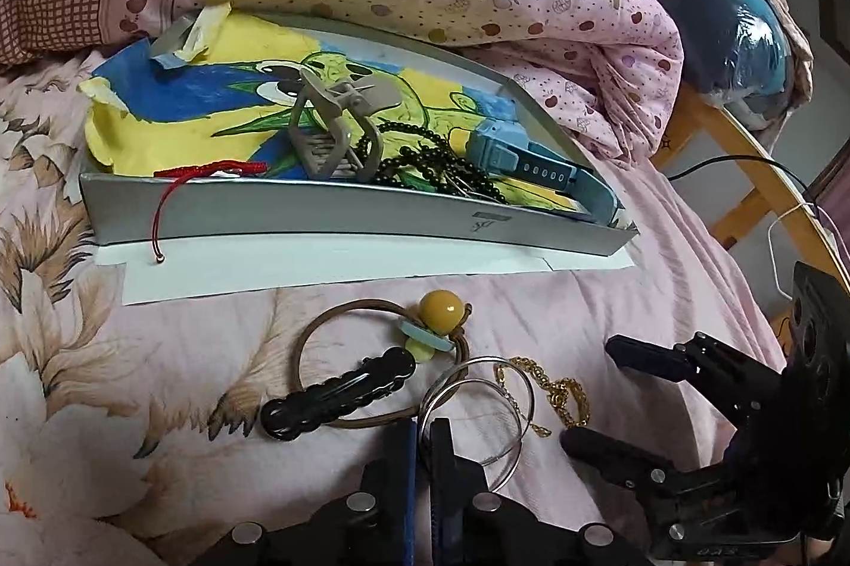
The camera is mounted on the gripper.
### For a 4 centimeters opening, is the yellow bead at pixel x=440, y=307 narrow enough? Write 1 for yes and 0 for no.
1

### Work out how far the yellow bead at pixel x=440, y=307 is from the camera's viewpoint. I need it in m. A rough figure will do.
0.14

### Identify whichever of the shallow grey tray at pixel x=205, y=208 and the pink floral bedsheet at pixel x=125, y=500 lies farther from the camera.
shallow grey tray

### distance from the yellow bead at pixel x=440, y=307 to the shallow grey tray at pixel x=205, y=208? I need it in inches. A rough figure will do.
4

